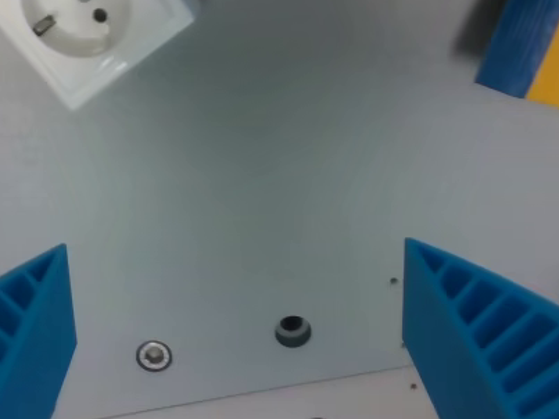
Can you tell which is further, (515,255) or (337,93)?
(515,255)

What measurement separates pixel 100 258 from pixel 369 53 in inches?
6.17

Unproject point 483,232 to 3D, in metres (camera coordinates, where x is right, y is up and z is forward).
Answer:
(0.095, -0.011, 0.400)

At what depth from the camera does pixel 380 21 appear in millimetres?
358

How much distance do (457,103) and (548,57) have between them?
0.051 m

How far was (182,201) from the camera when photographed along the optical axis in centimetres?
38.6

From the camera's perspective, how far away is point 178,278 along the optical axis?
0.401m

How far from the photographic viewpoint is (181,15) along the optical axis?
30.5 cm

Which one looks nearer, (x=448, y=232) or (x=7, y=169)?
(x=7, y=169)

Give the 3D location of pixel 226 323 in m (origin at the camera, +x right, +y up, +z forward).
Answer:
(-0.026, -0.056, 0.411)

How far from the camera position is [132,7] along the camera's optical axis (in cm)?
30.3

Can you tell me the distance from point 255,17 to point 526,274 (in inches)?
7.03

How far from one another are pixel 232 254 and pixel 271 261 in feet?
0.062

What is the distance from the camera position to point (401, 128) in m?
0.378

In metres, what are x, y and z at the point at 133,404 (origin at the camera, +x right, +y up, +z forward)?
(-0.074, -0.099, 0.424)

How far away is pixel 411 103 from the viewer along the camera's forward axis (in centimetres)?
37.4

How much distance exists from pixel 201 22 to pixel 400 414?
221 millimetres

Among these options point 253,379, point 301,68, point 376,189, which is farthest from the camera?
point 253,379

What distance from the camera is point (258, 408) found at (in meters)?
0.429

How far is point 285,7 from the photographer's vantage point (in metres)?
0.353

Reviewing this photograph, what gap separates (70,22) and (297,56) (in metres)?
0.099

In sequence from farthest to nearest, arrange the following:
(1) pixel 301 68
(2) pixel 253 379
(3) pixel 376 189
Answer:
(2) pixel 253 379 → (3) pixel 376 189 → (1) pixel 301 68

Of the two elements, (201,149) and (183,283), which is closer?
(201,149)
